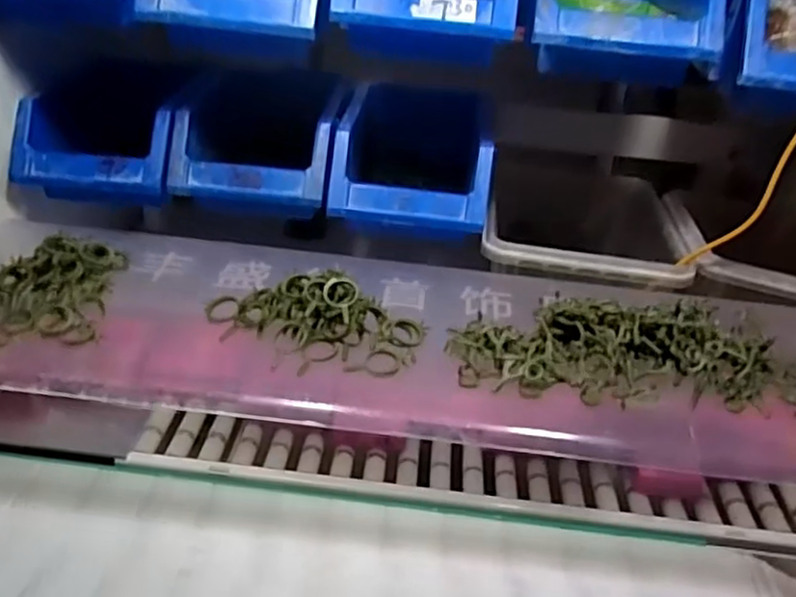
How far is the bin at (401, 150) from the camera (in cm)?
58.5
